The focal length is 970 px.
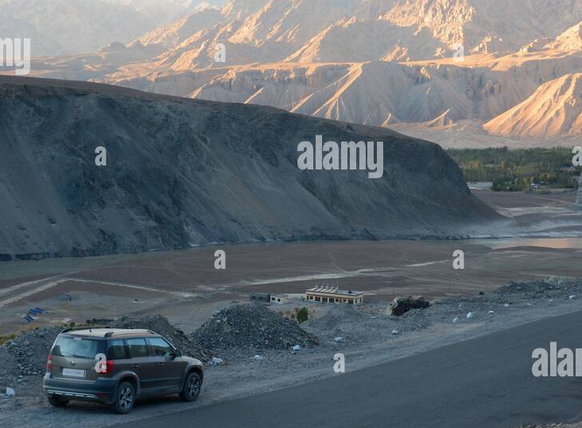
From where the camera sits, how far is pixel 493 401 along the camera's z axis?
1777 centimetres

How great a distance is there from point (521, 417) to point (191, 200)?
52.2 m

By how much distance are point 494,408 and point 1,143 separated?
163ft

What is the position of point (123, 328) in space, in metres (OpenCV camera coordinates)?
(-3.12, 2.13, 18.28)

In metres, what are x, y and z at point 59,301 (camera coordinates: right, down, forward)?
(-9.17, 3.48, 38.91)

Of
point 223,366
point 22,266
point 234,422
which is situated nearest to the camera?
point 234,422

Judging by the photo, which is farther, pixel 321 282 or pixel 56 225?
pixel 56 225

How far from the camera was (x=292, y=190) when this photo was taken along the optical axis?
76573mm

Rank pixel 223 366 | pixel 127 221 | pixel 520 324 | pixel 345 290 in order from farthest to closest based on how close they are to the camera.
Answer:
pixel 127 221 > pixel 345 290 > pixel 520 324 > pixel 223 366

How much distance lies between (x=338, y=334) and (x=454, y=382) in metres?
6.85

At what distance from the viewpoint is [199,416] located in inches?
638

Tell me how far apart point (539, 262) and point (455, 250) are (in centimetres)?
778

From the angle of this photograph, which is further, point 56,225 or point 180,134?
point 180,134

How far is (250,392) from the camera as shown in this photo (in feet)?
60.9

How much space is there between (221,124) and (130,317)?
57.0 meters

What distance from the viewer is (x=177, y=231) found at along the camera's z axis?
2507 inches

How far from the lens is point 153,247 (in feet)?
200

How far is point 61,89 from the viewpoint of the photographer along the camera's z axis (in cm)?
6856

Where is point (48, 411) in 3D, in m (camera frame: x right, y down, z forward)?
(-3.99, 3.26, 16.27)

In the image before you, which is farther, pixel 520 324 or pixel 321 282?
pixel 321 282

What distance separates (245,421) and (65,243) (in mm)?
42559

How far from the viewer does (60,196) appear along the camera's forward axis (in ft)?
197

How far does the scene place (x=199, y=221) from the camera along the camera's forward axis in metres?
66.1
